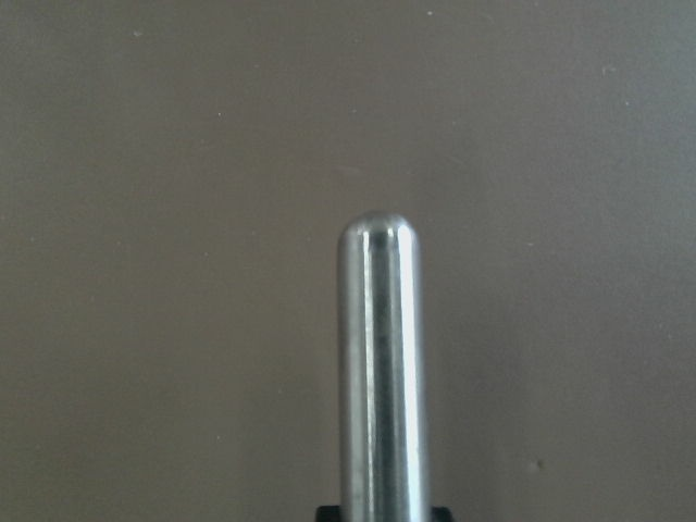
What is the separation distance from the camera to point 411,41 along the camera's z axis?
0.21 m

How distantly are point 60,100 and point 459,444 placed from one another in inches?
8.27

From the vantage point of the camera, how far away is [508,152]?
0.21m

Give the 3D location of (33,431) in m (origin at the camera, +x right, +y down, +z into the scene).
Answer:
(-0.118, 0.062, 0.188)

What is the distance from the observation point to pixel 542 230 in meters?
0.21

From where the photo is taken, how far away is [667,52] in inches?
8.66

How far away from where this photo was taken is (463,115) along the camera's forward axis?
0.21m

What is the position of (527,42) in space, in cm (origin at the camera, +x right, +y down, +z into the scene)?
(7.7, -9.5, 21.8)

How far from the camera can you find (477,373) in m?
0.20

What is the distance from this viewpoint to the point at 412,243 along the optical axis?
20.2 centimetres

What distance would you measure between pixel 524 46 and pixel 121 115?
0.17 meters

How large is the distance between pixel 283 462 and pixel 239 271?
0.242 ft

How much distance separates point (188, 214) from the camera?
20.0cm

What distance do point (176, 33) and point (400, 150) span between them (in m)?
0.11

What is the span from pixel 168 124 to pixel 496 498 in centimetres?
19.6

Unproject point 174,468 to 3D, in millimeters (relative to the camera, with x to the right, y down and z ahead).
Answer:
(-65, 76, 188)

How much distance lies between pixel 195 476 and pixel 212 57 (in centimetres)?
16.7

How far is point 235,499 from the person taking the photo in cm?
18.6
